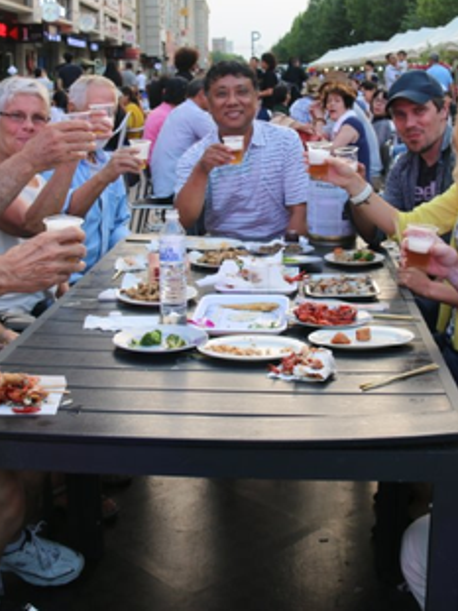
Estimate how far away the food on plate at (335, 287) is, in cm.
317.8
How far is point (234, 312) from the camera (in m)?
2.788
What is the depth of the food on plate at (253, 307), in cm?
289.7
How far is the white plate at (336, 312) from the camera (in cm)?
279.2
